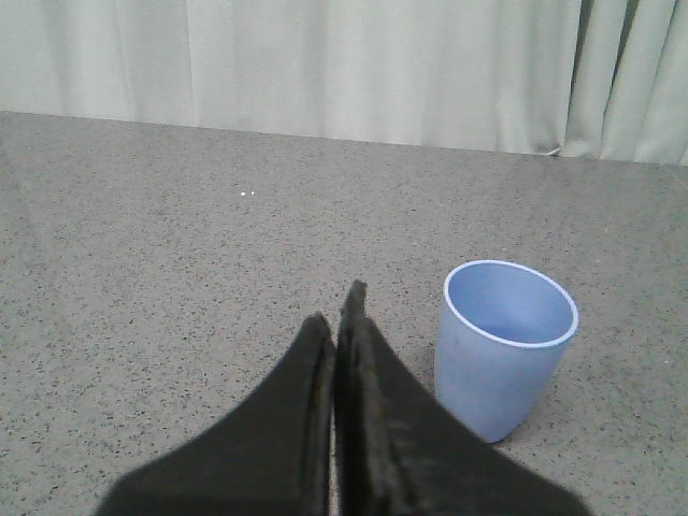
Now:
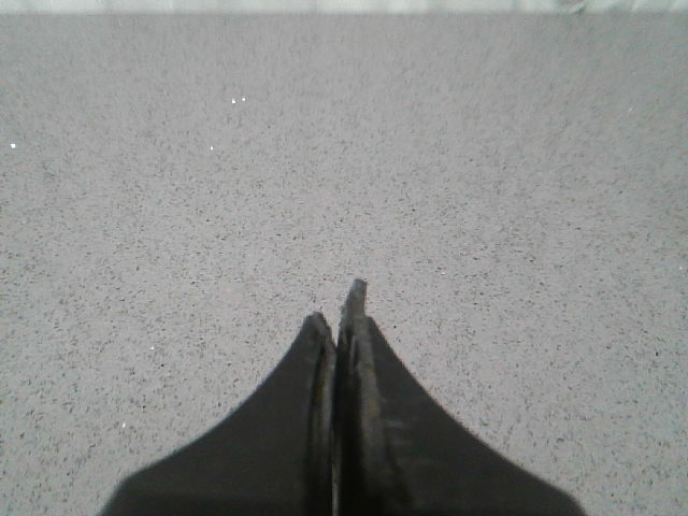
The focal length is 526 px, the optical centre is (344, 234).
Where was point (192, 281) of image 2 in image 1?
[184, 336]
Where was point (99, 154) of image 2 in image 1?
[110, 225]
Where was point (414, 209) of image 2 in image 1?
[406, 292]
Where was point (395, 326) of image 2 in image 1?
hidden
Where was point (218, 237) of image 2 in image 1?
[215, 300]
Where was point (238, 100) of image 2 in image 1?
[247, 194]
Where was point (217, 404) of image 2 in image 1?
hidden
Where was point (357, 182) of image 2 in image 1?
[353, 265]
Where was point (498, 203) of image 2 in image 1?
hidden
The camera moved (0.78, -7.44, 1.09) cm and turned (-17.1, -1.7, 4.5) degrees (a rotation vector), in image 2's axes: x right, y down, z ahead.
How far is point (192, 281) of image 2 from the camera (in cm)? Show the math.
Match in image 1: (184, 336)
Lens distortion: small
Without the rotation = (184, 336) rotated by (17.1, 1.7, -4.5) degrees = (206, 189)
Shift in y = 189 - 281 = -92 px
Pixels from centre = 189 - 234 = -45 px
Depth = (focal length * move down - pixels from centre * move ahead) / shift = (526 * (-7.44) - (-45) * 1.09) / (-92) = (-3913.44 - (-49.05)) / (-92) = -3864.39 / (-92) = 42.0 cm
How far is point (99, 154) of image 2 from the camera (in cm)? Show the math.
Match in image 1: (110, 225)
Lens distortion: small
Without the rotation = (110, 225) rotated by (17.1, 1.7, -4.5) degrees = (112, 83)
Shift in y = 83 - 154 = -71 px
Pixels from centre = 83 - 234 = -151 px
Depth = (focal length * move down - pixels from centre * move ahead) / shift = (526 * (-7.44) - (-151) * 1.09) / (-71) = (-3913.44 - (-164.59)) / (-71) = -3748.85 / (-71) = 52.8 cm
